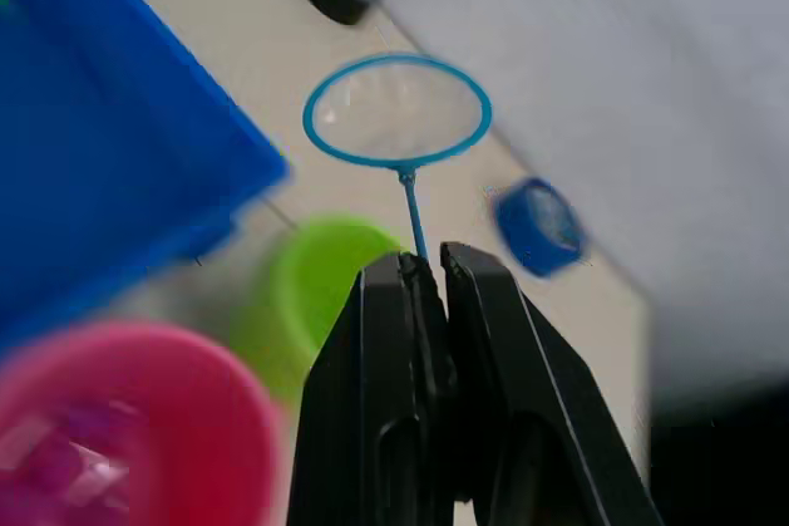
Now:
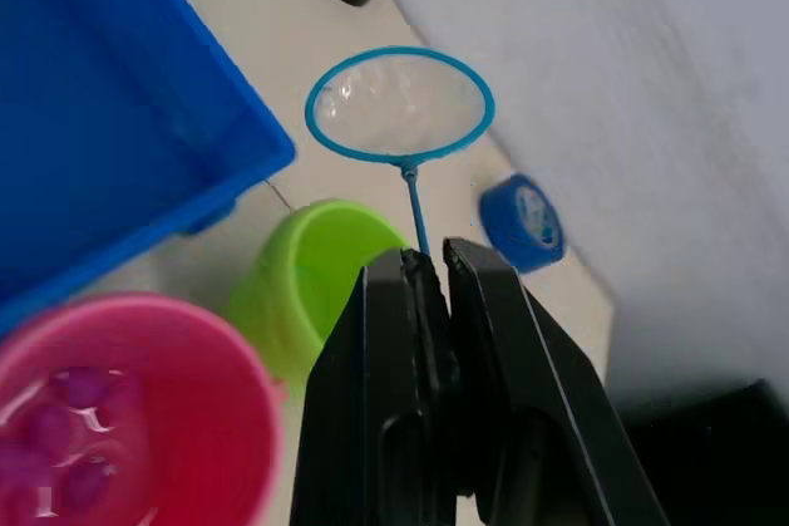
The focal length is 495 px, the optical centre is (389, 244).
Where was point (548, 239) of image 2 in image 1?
[566, 239]
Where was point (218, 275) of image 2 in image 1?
[219, 298]
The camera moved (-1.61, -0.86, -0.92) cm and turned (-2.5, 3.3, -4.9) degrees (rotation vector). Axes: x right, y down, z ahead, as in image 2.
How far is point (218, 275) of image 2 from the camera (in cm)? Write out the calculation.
In image 1: (219, 298)
Lens distortion: small
Without the rotation = (219, 298) rotated by (2.5, -3.3, 4.9) degrees = (184, 261)
Parallax in x = 184 - 218 = -34 px
Pixels from centre = 184 - 389 = -205 px
Depth = (focal length * move right - pixels from centre * move ahead) / parallax = (495 * (-1.61) - (-205) * (-0.92)) / (-34) = (-796.95 - 188.6) / (-34) = -985.55 / (-34) = 29.0 cm
